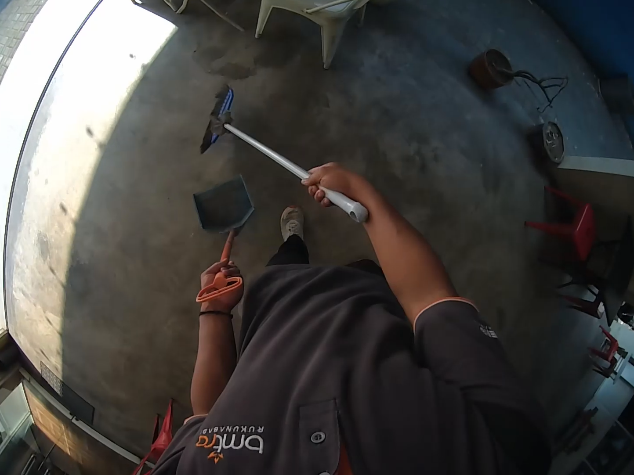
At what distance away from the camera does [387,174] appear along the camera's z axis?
4.600 ft

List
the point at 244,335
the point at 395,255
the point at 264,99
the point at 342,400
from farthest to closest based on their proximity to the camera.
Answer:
1. the point at 264,99
2. the point at 244,335
3. the point at 395,255
4. the point at 342,400

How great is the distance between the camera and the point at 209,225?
3.709 feet

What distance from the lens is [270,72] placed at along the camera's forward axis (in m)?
1.22

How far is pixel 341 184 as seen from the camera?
1.535ft

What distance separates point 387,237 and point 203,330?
366 millimetres

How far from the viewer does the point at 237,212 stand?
1151mm

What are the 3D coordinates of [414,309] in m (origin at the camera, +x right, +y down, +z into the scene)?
(0.133, 0.096, 0.343)

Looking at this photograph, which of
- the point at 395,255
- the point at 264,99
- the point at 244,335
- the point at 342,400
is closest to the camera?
the point at 342,400

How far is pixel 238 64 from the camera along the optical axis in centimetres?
114.5

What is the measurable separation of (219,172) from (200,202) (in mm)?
254

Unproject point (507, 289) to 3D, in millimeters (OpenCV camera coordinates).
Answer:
(1471, 379, 1686)

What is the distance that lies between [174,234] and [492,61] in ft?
6.95

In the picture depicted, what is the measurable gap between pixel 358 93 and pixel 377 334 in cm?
130.6

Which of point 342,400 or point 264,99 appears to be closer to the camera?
point 342,400

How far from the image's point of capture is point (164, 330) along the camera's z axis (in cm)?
148.3

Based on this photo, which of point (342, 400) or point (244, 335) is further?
point (244, 335)

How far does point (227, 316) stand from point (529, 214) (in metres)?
2.05

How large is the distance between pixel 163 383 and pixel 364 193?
219.1cm

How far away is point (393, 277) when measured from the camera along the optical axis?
0.39 meters

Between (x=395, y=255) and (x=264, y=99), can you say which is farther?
(x=264, y=99)

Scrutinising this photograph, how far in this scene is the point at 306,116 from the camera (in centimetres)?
129.0

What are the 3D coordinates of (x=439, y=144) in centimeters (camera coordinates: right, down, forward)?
(69.5, -52.8, 136.5)
